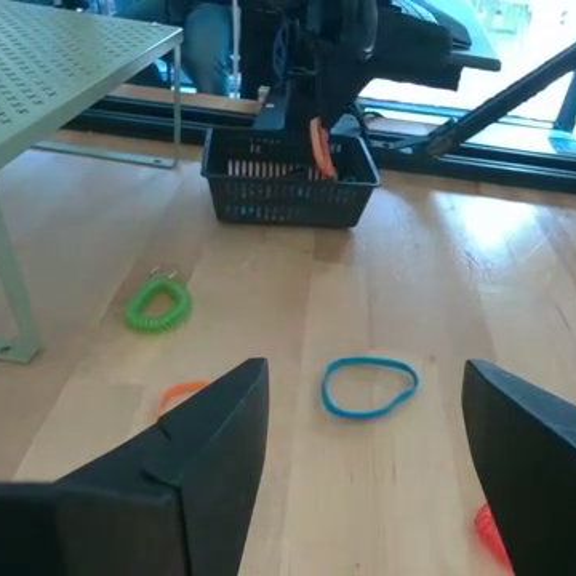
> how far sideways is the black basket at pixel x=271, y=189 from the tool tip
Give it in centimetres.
Left 5.1 centimetres.
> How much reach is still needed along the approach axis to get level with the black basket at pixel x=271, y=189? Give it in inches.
Around 14.0 inches.
